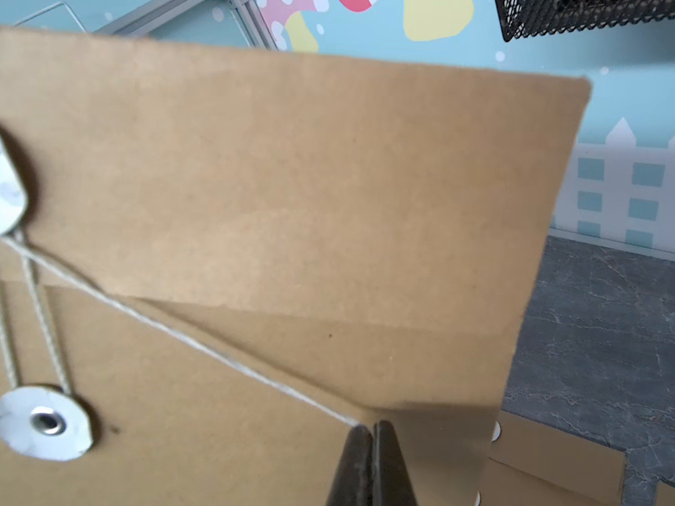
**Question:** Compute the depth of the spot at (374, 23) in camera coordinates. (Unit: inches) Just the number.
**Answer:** 20.8

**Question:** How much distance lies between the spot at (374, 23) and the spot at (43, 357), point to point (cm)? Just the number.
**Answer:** 55.6

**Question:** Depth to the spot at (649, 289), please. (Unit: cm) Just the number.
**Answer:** 41.2

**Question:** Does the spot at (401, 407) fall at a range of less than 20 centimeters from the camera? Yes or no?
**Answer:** yes

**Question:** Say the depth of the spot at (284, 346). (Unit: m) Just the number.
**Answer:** 0.088

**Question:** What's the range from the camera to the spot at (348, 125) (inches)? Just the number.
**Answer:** 2.7

